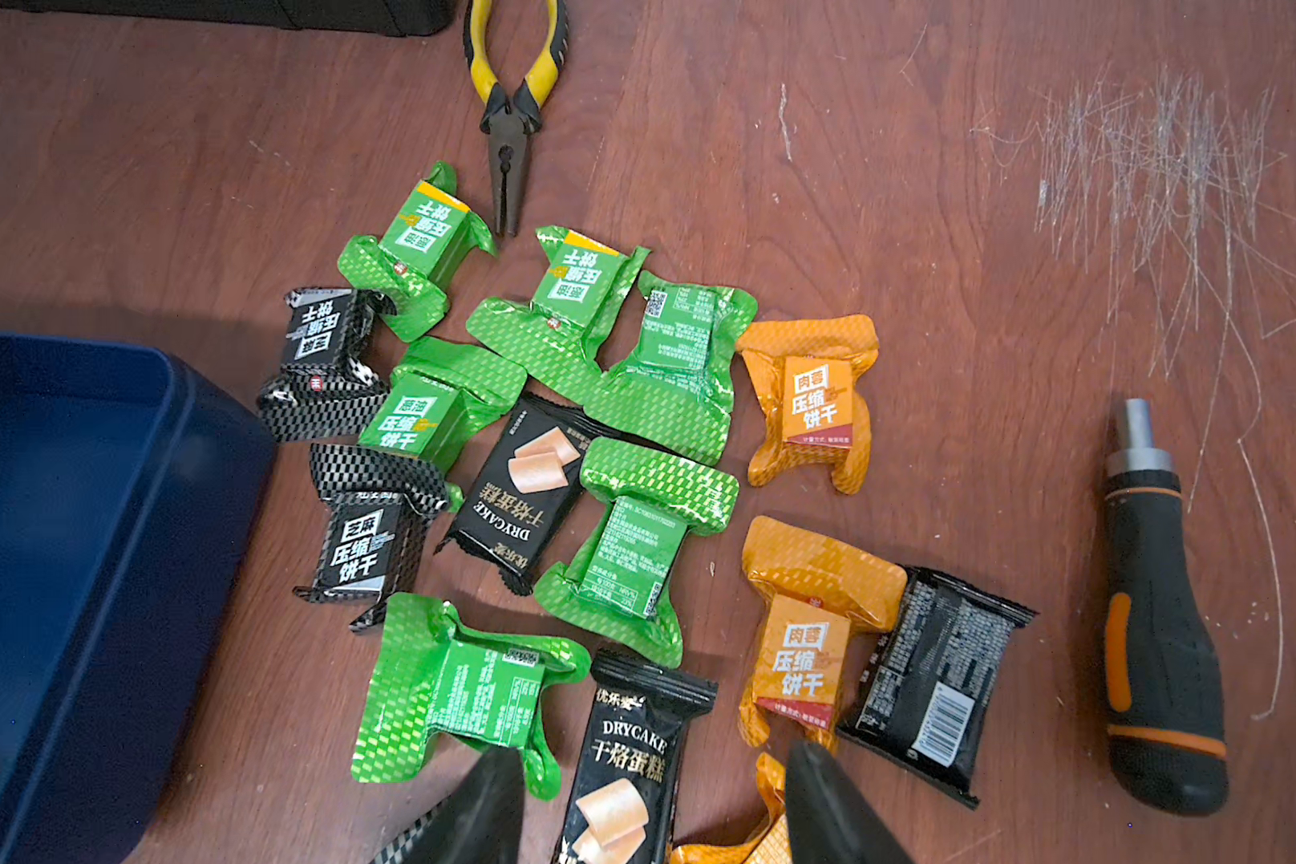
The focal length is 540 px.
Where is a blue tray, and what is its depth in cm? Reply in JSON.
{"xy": [92, 466], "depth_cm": 26.3}
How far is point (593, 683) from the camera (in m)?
0.23
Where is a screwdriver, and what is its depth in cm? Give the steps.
Position in the image: (1161, 659)
Edges: (1143, 399), (1172, 812)
Apparent size = sqrt((1172 - 1143)**2 + (812 - 399)**2) = 414 px
Actual size ~ 15.7 cm
Depth = focal length * actual size / apparent size = 540 * 15.7 / 414 = 20.5 cm
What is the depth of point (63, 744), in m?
0.18
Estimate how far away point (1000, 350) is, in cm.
27.0
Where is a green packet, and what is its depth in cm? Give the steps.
Position in the image: (461, 679)
Edges: (370, 683), (541, 722)
Apparent size = sqrt((541 - 370)**2 + (722 - 683)**2) = 175 px
Actual size ~ 6.9 cm
Depth = focal length * actual size / apparent size = 540 * 6.9 / 175 = 21.3 cm
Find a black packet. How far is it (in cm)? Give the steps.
Position in the image: (926, 679)
Edges: (907, 768), (981, 590)
Apparent size = sqrt((981 - 907)**2 + (768 - 590)**2) = 193 px
Actual size ~ 7.1 cm
Depth = focal length * actual size / apparent size = 540 * 7.1 / 193 = 19.9 cm
